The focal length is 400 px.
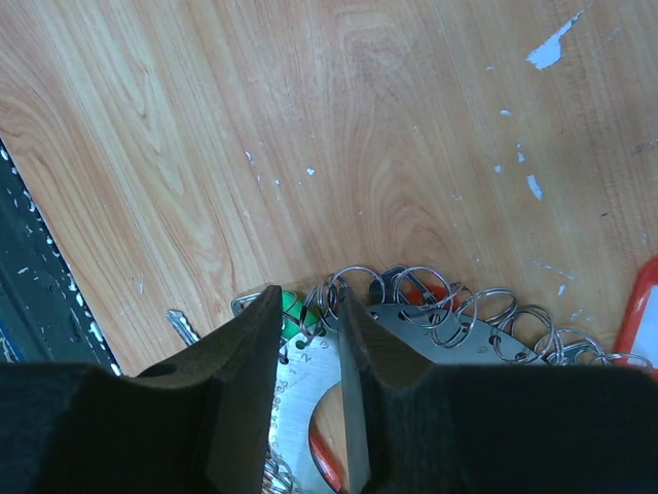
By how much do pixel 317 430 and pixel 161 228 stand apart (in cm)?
11.7

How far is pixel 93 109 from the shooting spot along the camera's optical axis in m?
0.171

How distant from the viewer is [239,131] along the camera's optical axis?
0.156 m

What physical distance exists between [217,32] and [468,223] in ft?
0.380

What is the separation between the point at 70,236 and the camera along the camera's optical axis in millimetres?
195

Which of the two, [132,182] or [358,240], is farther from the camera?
[132,182]

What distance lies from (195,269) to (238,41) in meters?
0.096

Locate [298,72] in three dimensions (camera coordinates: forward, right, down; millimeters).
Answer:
(144, -10, -62)

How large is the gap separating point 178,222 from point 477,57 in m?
0.133

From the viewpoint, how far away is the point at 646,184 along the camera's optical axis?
0.124 m

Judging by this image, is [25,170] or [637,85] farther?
[25,170]

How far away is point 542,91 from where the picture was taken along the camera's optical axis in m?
0.125

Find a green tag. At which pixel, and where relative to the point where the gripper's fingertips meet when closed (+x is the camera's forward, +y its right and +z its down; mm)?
(292, 308), offset (16, -7, 7)

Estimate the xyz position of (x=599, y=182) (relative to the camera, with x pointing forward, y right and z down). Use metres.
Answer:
(0.128, 0.088, -0.020)

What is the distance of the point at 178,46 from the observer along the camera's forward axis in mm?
153

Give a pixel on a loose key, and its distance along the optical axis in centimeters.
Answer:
[183,327], 19.1 centimeters

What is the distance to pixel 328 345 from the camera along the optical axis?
166mm

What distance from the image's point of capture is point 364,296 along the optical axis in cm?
16.1

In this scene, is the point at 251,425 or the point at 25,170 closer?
the point at 251,425
